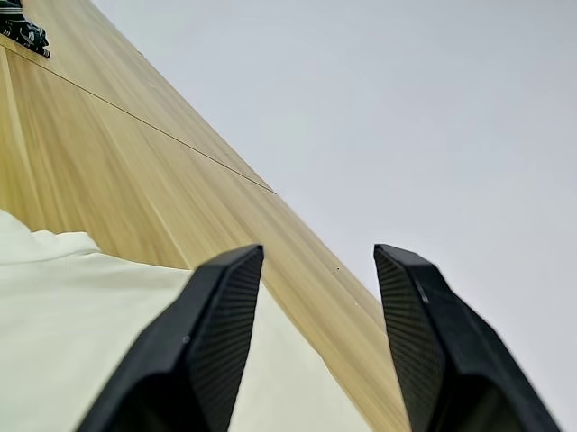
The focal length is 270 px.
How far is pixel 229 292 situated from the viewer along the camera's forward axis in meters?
0.070

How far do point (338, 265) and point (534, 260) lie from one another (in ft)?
1.346

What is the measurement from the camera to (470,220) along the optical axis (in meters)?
0.562

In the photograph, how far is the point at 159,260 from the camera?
0.287 meters

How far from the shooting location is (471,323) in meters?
0.063

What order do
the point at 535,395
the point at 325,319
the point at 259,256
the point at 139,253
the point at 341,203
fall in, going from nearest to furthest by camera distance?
1. the point at 535,395
2. the point at 259,256
3. the point at 139,253
4. the point at 325,319
5. the point at 341,203

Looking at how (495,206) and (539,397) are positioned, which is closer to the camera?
(539,397)

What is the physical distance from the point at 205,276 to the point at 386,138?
67.0cm

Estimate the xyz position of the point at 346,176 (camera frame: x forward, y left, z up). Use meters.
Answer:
(0.685, -0.131, 0.137)

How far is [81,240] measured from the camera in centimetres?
22.7

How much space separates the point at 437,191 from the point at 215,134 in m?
0.653

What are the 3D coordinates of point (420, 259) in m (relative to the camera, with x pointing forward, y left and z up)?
(0.075, -0.034, -0.008)

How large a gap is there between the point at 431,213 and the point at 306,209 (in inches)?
11.57

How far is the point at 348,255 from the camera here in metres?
0.665

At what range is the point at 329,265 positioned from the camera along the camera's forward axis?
707mm

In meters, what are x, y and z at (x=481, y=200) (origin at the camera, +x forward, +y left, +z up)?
(0.557, -0.380, 0.063)

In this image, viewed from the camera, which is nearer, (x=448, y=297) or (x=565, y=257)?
(x=448, y=297)

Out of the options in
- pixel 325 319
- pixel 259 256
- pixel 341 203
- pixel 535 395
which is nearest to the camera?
pixel 535 395

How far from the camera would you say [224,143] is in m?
0.844

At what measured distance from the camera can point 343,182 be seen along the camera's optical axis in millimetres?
690

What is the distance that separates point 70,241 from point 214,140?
0.647 meters

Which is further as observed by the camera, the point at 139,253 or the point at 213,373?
the point at 139,253

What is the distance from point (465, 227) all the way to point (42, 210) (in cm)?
66.0
